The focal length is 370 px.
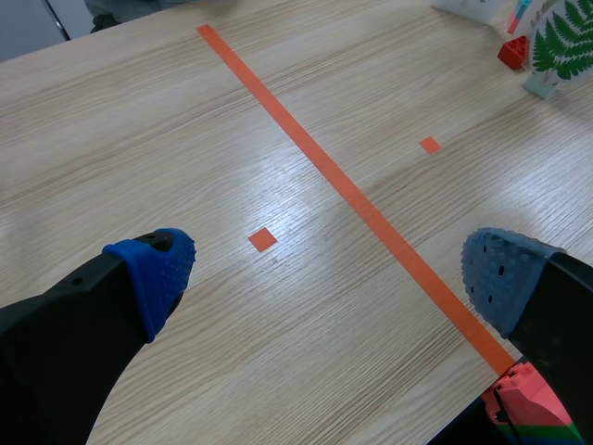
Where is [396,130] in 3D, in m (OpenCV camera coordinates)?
(0.111, -0.114, 0.416)

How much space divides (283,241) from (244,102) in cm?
19.1

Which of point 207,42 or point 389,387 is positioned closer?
point 389,387

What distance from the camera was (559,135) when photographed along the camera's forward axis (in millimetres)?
420

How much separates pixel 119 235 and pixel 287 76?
0.905 feet

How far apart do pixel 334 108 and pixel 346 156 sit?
0.07 meters

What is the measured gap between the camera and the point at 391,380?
0.29 metres

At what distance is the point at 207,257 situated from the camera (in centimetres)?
33.3

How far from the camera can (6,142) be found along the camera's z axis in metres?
0.39

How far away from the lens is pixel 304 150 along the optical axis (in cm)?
39.7

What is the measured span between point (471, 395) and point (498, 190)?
0.691 ft

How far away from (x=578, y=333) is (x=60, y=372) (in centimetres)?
10.4

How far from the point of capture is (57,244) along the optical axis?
33.5 cm

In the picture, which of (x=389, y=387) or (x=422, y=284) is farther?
(x=422, y=284)

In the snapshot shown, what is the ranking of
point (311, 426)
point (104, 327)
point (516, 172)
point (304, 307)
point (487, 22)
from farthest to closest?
point (487, 22) > point (516, 172) > point (304, 307) > point (311, 426) > point (104, 327)

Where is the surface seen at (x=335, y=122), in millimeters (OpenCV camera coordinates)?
(42, -123, 419)

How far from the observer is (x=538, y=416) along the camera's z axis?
25.6 centimetres

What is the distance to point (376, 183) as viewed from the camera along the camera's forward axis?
1.243 feet

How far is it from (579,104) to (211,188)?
1.504 ft

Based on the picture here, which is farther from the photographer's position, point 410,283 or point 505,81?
point 505,81

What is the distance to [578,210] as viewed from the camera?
0.37 metres

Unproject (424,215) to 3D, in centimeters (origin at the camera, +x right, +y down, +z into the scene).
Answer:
(12.5, -1.4, 36.1)

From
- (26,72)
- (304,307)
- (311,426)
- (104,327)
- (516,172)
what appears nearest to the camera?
(104,327)
